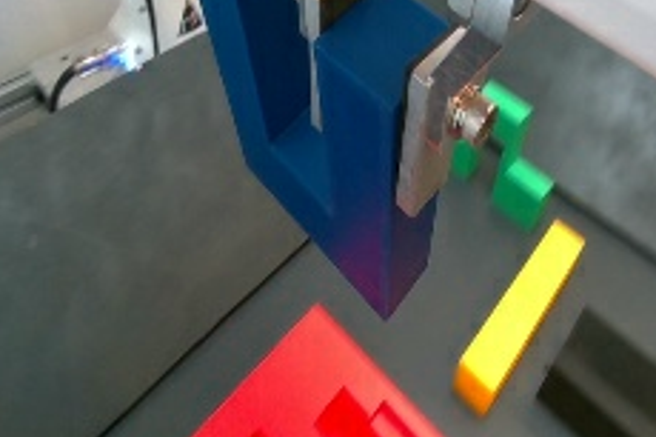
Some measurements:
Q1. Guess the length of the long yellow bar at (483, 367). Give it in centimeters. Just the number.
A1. 20.4

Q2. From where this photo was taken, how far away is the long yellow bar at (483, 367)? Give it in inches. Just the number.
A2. 16.3

